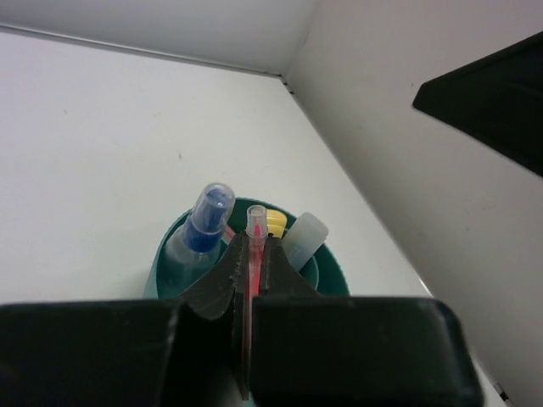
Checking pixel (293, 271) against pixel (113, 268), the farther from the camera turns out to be pixel (113, 268).
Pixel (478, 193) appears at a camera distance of forty-six centimetres.
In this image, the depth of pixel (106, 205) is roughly thirty-two centimetres.
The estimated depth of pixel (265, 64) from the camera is seventy-one centimetres.
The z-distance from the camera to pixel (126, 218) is thirty-two centimetres.
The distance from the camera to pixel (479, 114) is fourteen centimetres.
